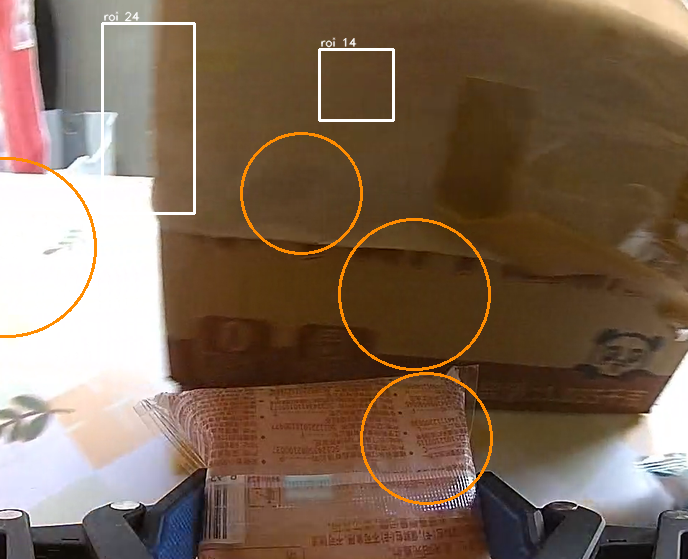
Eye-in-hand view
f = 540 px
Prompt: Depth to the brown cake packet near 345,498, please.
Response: It's 5.1 inches away.

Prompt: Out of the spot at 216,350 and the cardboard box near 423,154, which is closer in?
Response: Pretty sure it's the cardboard box near 423,154.

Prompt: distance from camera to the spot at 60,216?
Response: It's 15.2 inches away.

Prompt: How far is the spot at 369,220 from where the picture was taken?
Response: 8.1 inches.

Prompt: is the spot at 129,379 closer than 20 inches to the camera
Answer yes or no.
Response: Yes

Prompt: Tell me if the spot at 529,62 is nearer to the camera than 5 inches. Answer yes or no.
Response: No

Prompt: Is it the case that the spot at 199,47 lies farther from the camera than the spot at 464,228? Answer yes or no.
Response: No

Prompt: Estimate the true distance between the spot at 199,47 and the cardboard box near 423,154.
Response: approx 3.4 inches

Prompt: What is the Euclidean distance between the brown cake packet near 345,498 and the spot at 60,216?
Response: Around 14.2 inches, point to point.

